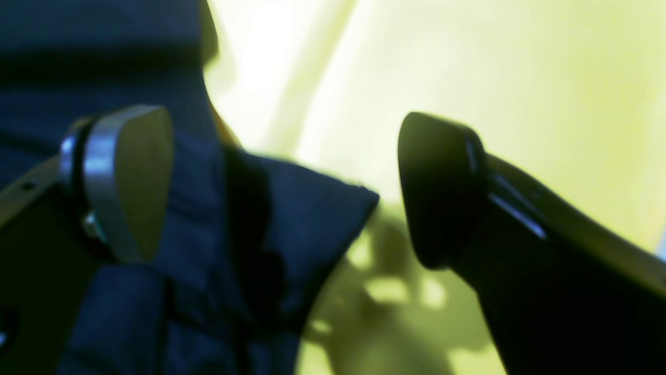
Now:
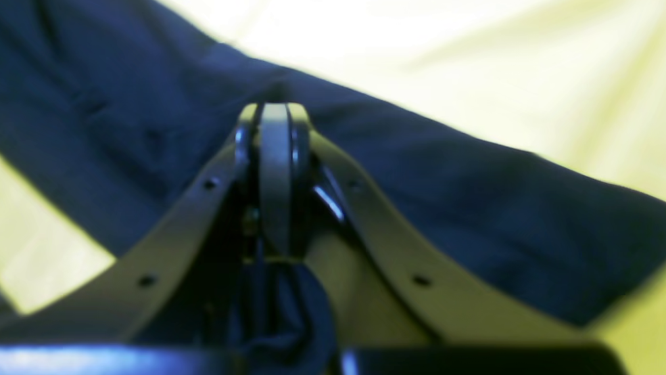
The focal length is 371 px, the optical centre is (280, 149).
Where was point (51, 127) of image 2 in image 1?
out of view
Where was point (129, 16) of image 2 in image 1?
out of view
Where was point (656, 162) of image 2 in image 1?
[375, 127]
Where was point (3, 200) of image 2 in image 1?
out of view
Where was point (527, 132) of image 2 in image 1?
[254, 115]
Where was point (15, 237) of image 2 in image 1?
out of view
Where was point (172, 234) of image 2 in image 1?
on the gripper
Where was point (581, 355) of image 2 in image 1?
on the gripper
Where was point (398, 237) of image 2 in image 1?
on the gripper
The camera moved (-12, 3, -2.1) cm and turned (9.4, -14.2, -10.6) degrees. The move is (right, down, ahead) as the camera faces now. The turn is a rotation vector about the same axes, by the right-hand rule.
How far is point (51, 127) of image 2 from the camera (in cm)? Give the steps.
Match in image 1: out of view, so can't triangulate
Depth: about 32.3 cm
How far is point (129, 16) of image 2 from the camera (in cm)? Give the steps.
Match in image 1: out of view, so can't triangulate
Depth: about 32.7 cm
